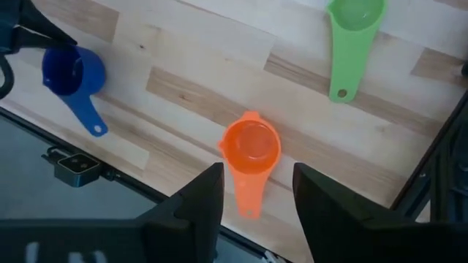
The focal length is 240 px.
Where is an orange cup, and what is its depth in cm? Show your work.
Position in the image: (249, 145)
Endpoints: (230, 171), (279, 156)
Size in pixels = √((279 - 230)² + (171 - 156)²) = 51 px
Real size ≈ 6.4 cm
Depth = focal length × real size / size in pixels = 240 × 6.4 / 51 = 30.1 cm
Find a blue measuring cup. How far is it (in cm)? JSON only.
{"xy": [74, 69], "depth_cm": 34.9}
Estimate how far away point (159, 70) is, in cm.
33.9
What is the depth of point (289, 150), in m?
0.317
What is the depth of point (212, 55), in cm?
31.7
